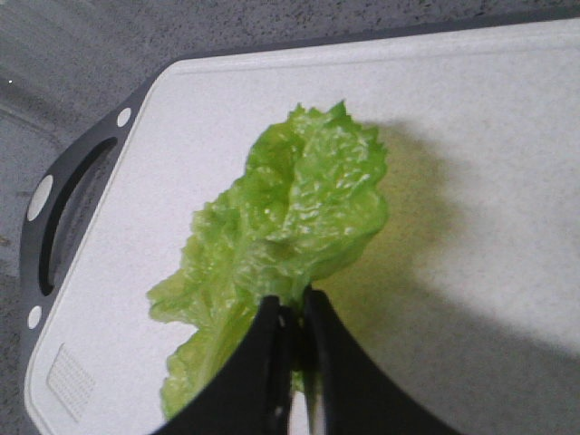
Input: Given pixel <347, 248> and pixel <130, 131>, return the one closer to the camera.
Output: pixel <347, 248>
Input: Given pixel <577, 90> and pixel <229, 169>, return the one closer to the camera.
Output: pixel <577, 90>
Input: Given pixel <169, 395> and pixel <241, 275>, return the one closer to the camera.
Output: pixel <241, 275>
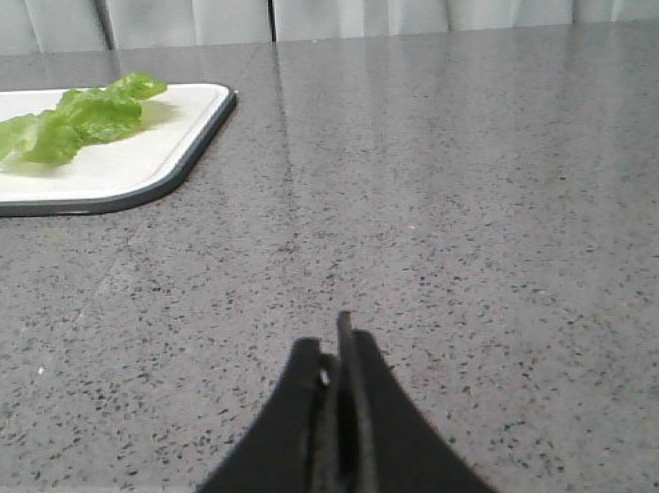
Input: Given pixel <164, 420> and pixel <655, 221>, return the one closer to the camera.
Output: pixel <164, 420>
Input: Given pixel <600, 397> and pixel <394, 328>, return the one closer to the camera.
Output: pixel <600, 397>
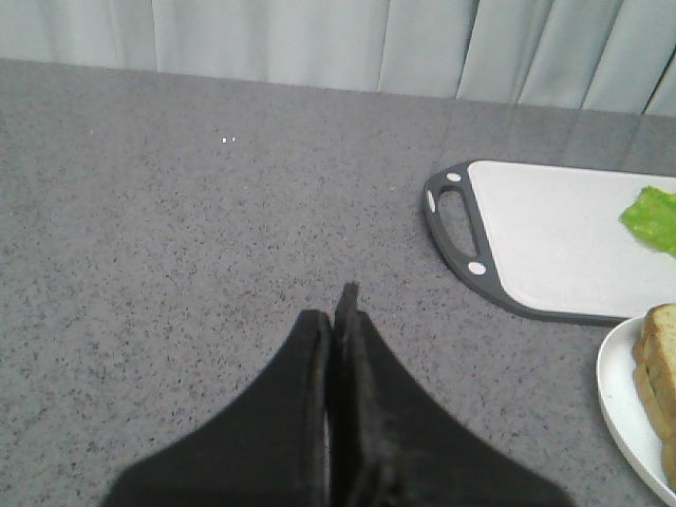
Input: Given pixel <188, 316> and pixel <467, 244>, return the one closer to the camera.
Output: pixel <188, 316>
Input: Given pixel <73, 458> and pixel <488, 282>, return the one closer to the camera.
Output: pixel <73, 458>
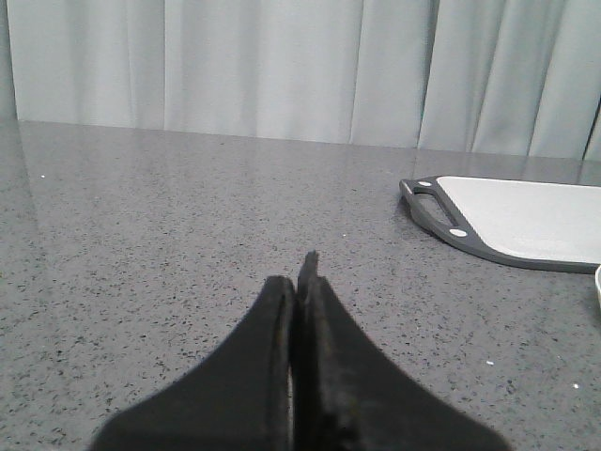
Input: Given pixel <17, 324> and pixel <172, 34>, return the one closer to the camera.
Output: pixel <17, 324>
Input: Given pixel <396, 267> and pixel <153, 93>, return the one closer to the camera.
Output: pixel <396, 267>
